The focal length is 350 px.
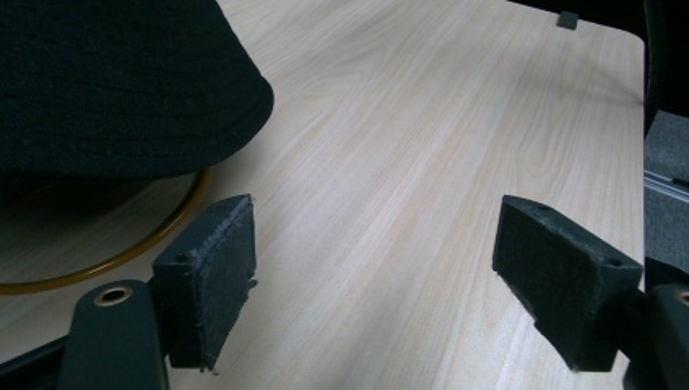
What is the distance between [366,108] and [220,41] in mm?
147

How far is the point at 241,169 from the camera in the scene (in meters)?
0.23

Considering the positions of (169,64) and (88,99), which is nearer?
(88,99)

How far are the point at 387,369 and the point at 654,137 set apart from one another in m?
1.78

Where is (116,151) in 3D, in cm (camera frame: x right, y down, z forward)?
(-5.9, -1.1, 9.0)

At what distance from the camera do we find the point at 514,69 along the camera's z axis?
1.129 ft

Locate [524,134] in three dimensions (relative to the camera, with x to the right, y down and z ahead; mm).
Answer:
(142, -48, 277)

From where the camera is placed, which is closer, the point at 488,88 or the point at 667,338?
the point at 667,338

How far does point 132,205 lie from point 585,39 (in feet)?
1.58

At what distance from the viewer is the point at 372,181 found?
234mm

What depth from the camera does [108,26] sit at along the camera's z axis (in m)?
0.10

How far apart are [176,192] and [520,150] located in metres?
0.24

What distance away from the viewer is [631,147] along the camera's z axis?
0.28 metres

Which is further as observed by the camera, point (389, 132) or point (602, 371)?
point (389, 132)

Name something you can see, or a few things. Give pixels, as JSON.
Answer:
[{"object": "thin gold ring", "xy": [161, 233]}]

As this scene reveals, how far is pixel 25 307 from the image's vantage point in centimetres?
16.6

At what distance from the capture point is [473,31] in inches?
15.52

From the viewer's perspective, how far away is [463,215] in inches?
8.63
